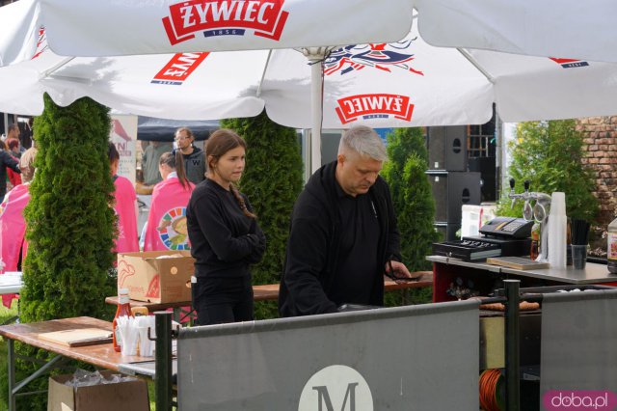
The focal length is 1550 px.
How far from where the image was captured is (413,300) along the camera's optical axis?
45.9ft

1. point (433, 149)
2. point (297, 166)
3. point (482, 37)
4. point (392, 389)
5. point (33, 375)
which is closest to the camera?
point (392, 389)

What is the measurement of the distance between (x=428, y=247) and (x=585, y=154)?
5.38 metres

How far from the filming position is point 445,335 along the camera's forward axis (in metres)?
5.28

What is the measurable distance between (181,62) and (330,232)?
495 centimetres

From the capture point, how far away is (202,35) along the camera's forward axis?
6.36 metres

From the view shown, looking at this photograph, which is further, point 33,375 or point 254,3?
point 33,375

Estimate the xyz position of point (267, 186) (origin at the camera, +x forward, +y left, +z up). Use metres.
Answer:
(13.34, 0.35, 0.16)

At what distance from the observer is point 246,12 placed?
628cm

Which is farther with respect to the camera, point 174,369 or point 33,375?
point 33,375

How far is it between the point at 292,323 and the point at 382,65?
6.91 metres

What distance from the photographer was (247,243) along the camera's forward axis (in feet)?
26.3

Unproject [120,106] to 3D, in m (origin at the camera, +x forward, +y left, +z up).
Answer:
(10.31, 1.25, 0.66)

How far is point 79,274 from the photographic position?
35.9ft

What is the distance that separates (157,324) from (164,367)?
0.16 metres

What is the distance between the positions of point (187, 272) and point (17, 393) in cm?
137

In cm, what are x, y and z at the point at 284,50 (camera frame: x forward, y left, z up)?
(1147, 17, 114)

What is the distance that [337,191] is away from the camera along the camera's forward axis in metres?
6.85

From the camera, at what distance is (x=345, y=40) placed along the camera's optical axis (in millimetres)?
6170

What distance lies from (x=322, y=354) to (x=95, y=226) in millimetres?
6457

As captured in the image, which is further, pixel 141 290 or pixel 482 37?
pixel 141 290

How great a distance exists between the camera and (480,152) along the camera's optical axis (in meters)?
35.8

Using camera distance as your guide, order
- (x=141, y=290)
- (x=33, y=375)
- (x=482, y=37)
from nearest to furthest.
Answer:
1. (x=482, y=37)
2. (x=33, y=375)
3. (x=141, y=290)
